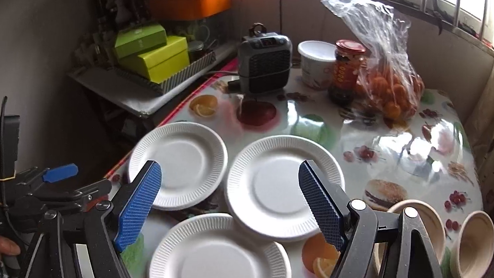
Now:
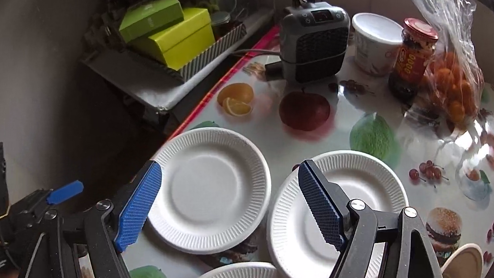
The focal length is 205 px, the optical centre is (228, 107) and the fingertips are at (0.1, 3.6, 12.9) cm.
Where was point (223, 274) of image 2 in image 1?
[189, 224]
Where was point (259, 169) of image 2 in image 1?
[219, 150]
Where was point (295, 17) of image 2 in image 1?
[248, 43]
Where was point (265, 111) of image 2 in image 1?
[226, 113]
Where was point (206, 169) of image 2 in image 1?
[179, 151]
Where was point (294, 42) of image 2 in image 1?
[247, 61]
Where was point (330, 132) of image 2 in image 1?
[275, 127]
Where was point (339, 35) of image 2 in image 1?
[282, 55]
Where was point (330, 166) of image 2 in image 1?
[273, 145]
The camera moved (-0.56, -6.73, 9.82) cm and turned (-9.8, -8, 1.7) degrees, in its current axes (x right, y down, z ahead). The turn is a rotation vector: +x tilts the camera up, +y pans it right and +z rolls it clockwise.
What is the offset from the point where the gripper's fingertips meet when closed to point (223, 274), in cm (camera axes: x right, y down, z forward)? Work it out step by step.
Match in image 1: (189, 224)
Lens distortion: too large to triangulate
Depth ≈ 16.8 cm
Right of the camera ≈ -0.5 cm
Down from the camera ≈ 18.3 cm
Offset = (right, down, depth) − fingertips = (-0.5, 18.3, 16.8) − (0.1, 3.6, 12.9) = (-0.6, 14.7, 3.9) cm
Between the fingers? no
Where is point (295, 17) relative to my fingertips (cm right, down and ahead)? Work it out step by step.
Match in image 1: (248, 43)
Lens distortion: too large to triangulate
Depth ≈ 25.2 cm
Right of the camera ≈ 9.2 cm
Down from the camera ≈ -12.3 cm
Offset = (right, down, depth) − fingertips = (9.2, -12.3, 25.2) − (0.1, 3.6, 12.9) = (9.1, -15.9, 12.3) cm
Between the fingers? no
